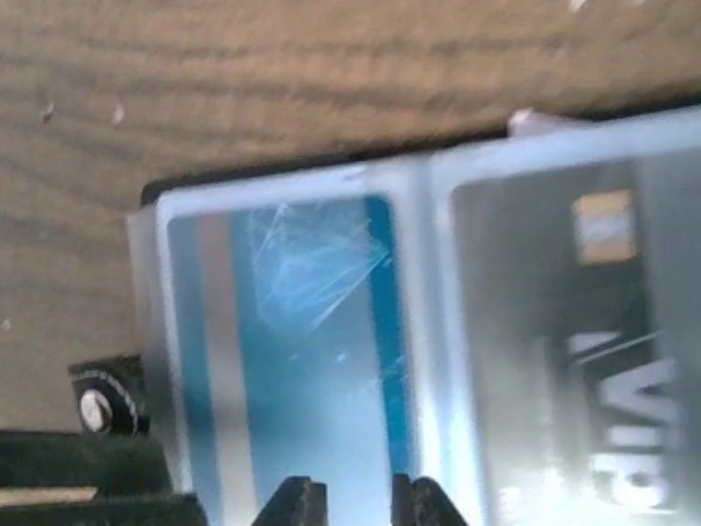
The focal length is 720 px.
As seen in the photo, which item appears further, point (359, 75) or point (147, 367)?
point (147, 367)

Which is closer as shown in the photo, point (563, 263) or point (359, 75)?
point (563, 263)

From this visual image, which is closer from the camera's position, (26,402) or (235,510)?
(235,510)

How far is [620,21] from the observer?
128 mm

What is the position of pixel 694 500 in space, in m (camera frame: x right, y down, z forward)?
(0.055, 0.038, 0.115)

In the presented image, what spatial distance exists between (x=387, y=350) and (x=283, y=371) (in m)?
0.025

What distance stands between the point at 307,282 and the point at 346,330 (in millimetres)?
13

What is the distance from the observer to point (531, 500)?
0.127 metres

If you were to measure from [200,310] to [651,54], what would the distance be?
0.104 metres

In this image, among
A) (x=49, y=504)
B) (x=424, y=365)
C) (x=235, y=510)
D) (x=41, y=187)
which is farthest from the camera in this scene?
(x=41, y=187)

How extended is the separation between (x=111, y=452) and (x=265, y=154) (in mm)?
72

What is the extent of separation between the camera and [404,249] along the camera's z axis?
0.135 meters

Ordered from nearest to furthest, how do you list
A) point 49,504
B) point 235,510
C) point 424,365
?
point 49,504 < point 424,365 < point 235,510

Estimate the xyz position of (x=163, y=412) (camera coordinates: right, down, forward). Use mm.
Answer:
(-43, 35, 167)

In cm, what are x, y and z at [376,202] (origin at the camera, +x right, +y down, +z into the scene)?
(0.5, -1.2, 13.9)

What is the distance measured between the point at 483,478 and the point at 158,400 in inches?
3.11

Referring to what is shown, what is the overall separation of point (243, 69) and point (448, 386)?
0.280ft

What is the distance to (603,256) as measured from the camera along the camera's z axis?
11.9 centimetres

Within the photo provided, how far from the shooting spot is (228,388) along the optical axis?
0.519 ft

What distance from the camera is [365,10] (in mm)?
150

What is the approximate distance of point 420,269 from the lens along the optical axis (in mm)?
133

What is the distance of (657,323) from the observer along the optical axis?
116 millimetres

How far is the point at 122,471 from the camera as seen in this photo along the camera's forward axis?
0.149 meters
